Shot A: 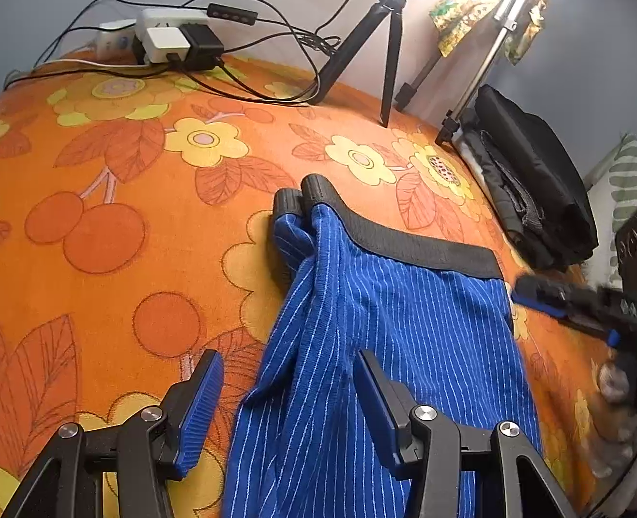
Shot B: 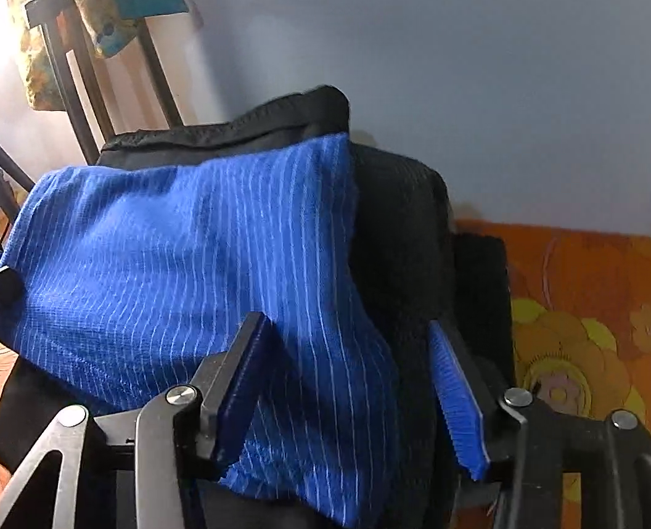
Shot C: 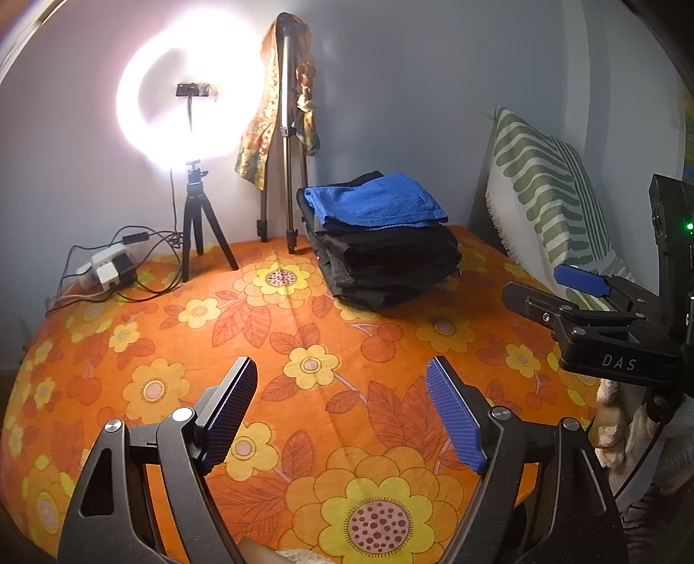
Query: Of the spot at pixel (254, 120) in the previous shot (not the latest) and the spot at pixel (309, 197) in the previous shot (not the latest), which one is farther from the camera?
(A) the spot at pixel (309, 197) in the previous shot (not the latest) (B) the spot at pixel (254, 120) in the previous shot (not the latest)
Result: B
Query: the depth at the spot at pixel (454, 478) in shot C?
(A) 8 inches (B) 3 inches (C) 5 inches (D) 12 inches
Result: A
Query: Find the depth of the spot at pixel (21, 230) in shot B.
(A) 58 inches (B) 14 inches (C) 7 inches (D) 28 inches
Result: C
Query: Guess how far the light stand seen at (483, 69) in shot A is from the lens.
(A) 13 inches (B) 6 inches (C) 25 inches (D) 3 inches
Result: A
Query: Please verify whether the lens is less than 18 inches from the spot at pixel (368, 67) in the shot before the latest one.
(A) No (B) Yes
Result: B
